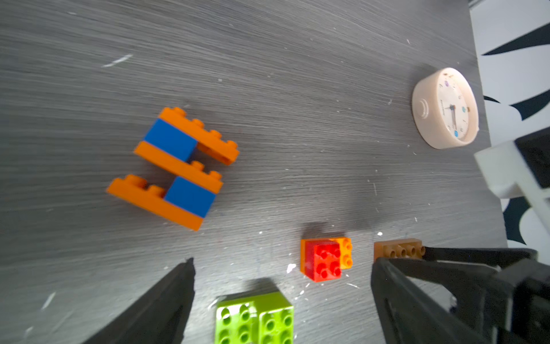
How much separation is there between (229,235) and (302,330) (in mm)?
123

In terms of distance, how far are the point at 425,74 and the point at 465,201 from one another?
9.51 inches

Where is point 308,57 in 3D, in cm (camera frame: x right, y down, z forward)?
(3.9, -13.3, 25.1)

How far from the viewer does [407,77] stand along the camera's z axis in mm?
340

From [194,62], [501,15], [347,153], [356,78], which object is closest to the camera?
[194,62]

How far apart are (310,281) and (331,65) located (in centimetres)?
25.8

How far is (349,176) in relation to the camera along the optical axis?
25.4cm

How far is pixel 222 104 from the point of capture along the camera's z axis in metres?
0.20

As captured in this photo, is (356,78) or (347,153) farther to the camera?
(356,78)

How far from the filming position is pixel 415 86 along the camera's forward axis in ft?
1.13

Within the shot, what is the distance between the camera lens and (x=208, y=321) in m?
0.17

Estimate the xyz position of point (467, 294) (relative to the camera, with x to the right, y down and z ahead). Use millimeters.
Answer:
(104, 66, 105)

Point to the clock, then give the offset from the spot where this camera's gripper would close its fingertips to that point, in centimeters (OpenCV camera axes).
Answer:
(446, 107), offset (28.5, -14.4, 22.9)

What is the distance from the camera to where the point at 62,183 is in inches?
5.51

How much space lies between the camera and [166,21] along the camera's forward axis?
18.4cm

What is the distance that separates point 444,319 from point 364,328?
23.1 centimetres

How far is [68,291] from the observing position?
0.13m

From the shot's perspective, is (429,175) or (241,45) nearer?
(241,45)

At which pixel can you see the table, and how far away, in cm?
(297, 89), 23.7 cm
